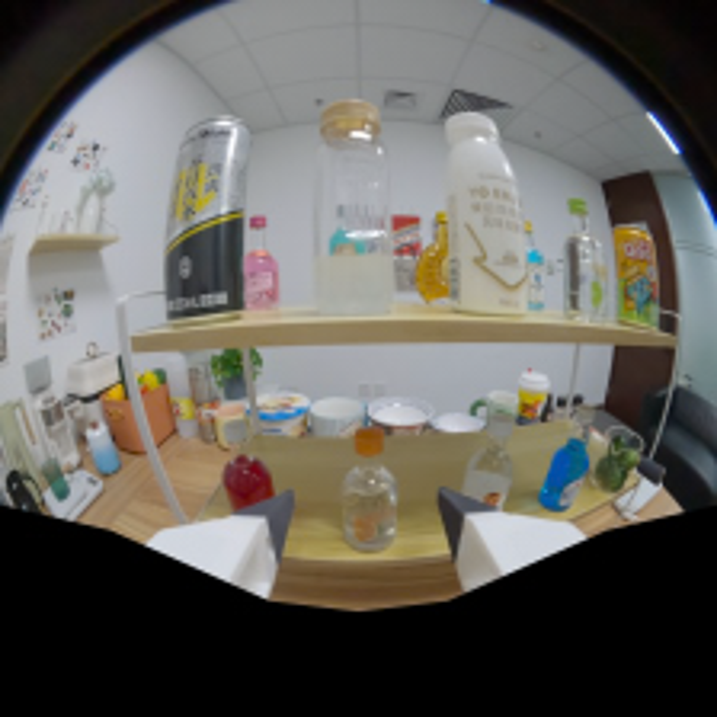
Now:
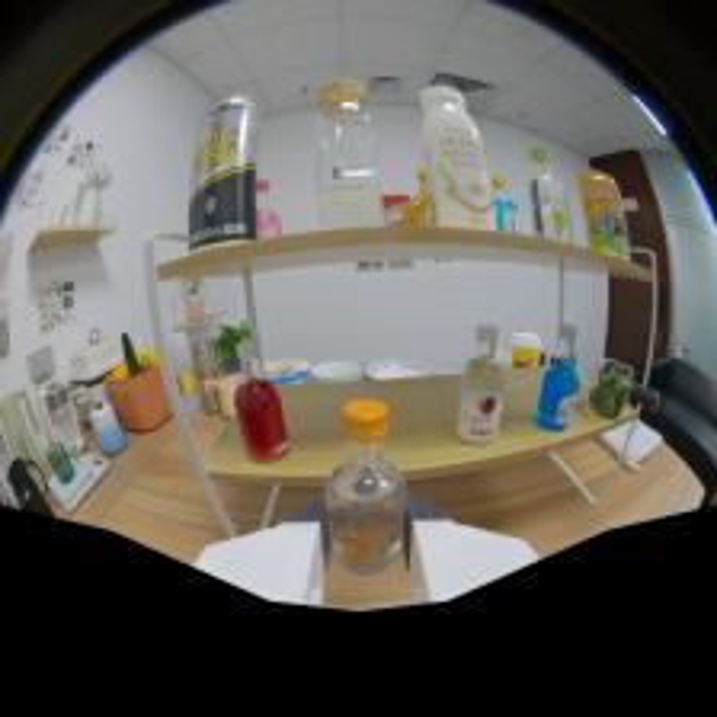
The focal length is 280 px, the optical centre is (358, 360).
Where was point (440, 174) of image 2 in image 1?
[467, 235]
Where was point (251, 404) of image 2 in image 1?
[240, 485]
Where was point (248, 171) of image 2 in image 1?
[231, 220]
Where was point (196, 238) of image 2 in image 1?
[171, 307]
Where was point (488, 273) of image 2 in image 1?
hidden
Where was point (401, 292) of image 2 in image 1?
hidden
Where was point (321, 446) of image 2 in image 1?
[314, 522]
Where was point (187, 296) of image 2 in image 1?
hidden
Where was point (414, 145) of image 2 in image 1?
[428, 166]
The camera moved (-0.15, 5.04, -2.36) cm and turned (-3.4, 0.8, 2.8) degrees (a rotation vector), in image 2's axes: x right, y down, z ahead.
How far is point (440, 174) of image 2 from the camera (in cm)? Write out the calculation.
Match in image 1: (467, 235)
Lens distortion: too large to triangulate
Depth: about 16.3 cm
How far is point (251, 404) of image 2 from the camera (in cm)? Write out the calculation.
Match in image 1: (240, 485)
Lens distortion: too large to triangulate
Depth: about 20.0 cm
